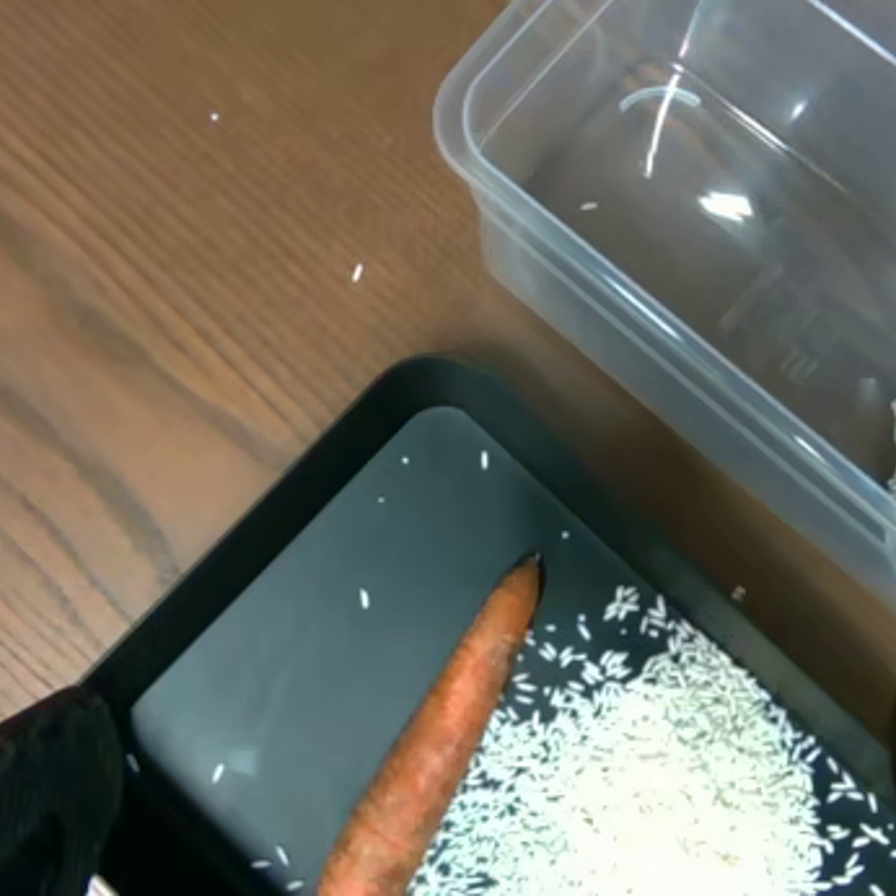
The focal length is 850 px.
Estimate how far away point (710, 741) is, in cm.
28.8
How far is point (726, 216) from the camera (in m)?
0.319
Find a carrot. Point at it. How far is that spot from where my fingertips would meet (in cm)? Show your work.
Where the fingertips would meet: at (489, 729), depth: about 9.5 cm
Carrot: at (392, 829), depth: about 26.2 cm
Ahead = object depth - fingertip depth = 26.2 - 9.5 = 16.7 cm
Right of the fingertips: about -3.2 cm
Down from the fingertips: about 9.1 cm
Distance = sqrt(ahead^2 + right^2 + down^2) = sqrt(16.7^2 + (-3.2)^2 + 9.1^2) = 19.3 cm
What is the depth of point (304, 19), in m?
0.327
